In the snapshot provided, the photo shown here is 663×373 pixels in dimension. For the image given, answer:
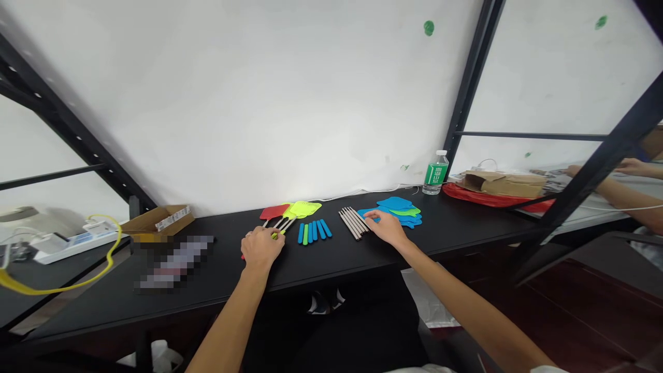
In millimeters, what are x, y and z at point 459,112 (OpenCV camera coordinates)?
(451, -358, 598)

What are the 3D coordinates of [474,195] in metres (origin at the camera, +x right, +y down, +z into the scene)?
(0.480, 0.038, 0.568)

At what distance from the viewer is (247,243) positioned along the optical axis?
0.380 m

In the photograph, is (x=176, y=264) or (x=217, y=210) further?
(x=217, y=210)

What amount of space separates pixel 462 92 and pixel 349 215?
674 mm

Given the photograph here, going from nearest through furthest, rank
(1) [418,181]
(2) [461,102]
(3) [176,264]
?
(3) [176,264] → (2) [461,102] → (1) [418,181]

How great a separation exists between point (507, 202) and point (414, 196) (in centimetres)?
27.4

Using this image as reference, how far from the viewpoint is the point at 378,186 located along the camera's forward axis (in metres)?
0.744

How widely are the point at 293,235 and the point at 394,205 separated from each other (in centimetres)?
36.5

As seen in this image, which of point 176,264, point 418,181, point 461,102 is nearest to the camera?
point 176,264

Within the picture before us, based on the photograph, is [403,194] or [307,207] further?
[403,194]

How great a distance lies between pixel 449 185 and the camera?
662mm

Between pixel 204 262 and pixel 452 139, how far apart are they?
100.9 centimetres

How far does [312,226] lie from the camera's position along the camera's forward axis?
504 millimetres

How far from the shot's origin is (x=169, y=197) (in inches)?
23.18

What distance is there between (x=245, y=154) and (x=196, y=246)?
39.4 cm

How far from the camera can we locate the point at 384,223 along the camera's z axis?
16.04 inches

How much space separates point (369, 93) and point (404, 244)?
23.03 inches

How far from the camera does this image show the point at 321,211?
23.48 inches

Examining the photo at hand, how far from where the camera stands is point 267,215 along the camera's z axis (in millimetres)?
584

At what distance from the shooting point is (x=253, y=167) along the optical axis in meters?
0.592

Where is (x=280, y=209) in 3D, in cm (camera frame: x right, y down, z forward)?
(-20.3, 11.1, 61.8)

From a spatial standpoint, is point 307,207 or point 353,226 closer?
point 353,226
